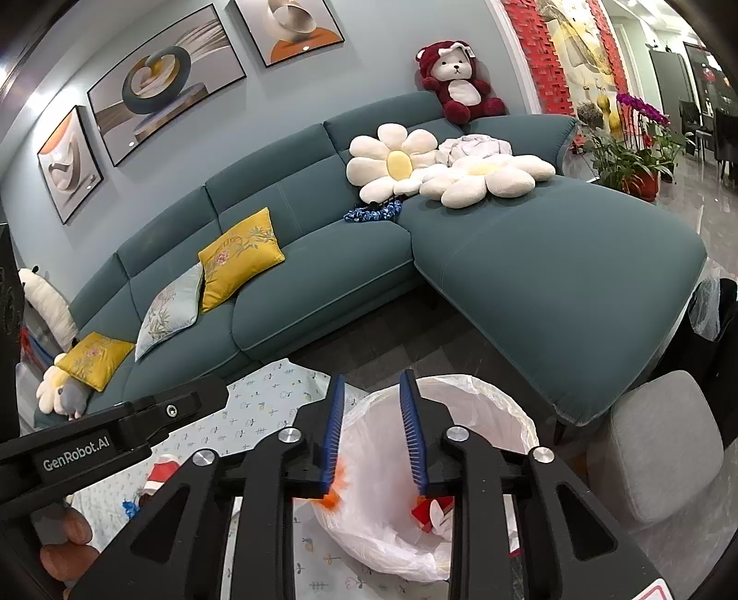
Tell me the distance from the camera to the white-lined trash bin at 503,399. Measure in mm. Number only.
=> 300
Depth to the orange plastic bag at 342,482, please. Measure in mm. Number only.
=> 312
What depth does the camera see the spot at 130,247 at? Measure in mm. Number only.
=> 1189
